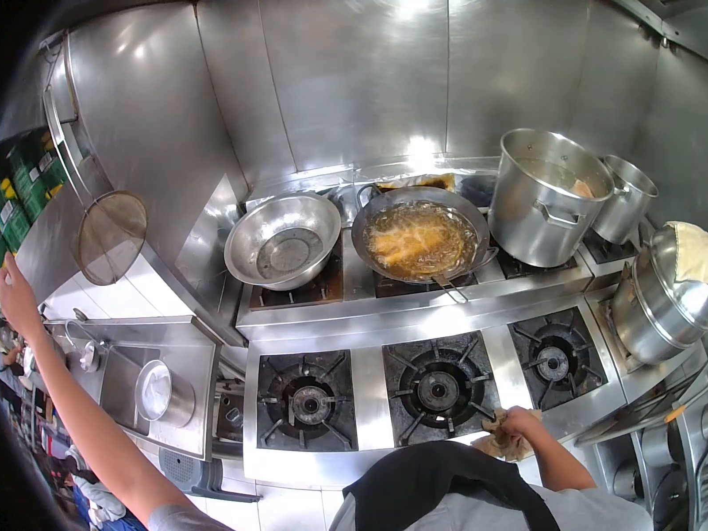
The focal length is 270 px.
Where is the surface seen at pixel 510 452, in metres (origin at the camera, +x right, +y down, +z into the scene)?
(0.386, 0.503, 0.502)

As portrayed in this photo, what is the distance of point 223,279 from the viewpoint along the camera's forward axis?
0.787 metres

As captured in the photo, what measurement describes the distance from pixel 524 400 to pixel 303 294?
729 mm

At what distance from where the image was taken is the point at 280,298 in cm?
81.4

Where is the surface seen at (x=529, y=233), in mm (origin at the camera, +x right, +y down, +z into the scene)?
(504, -94, 668)

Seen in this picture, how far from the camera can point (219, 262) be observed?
0.778m

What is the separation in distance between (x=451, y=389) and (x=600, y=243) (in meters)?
0.812

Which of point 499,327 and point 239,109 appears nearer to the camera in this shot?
point 499,327

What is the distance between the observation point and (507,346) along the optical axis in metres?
0.702

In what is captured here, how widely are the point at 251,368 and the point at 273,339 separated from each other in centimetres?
14.2

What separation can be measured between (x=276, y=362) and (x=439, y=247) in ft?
2.022

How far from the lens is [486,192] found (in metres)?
0.957

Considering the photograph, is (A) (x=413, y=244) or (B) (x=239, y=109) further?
(B) (x=239, y=109)

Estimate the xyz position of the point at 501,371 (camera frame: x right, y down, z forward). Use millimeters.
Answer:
(416, 311, 661)

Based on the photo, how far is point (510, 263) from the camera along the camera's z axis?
0.761 metres

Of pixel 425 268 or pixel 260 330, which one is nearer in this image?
pixel 425 268

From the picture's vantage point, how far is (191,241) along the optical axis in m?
0.637

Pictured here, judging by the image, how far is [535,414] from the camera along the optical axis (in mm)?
544

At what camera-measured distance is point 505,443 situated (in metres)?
0.515

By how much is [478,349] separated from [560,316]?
338 millimetres

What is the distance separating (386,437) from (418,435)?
0.084 meters
